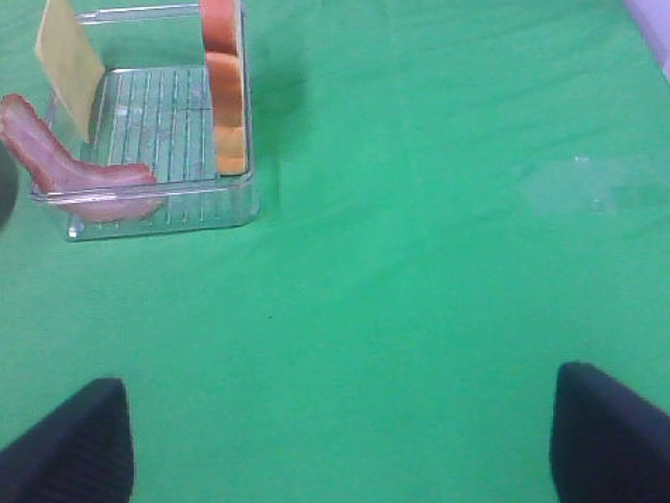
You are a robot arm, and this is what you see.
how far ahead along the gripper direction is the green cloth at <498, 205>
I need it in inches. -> roughly 13.4 inches
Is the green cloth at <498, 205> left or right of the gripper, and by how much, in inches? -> 4.7 inches to the right
